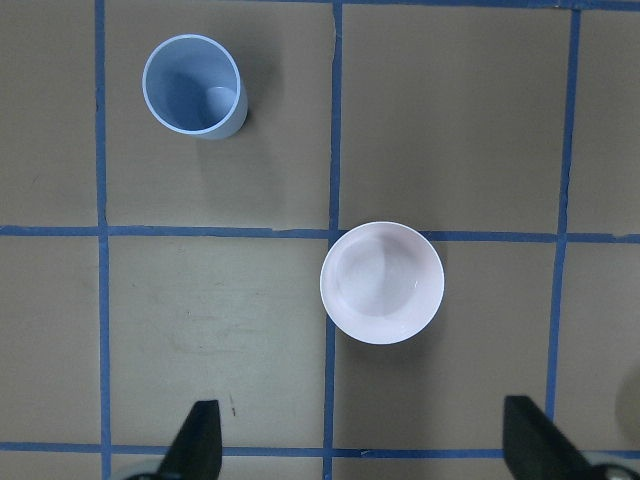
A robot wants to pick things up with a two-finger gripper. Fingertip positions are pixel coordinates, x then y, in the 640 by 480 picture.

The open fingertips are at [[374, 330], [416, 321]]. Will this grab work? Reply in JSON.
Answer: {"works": false, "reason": "too_narrow"}

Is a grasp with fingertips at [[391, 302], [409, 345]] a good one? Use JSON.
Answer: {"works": true}

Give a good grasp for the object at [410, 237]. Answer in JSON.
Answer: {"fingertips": [[399, 286], [440, 321]]}

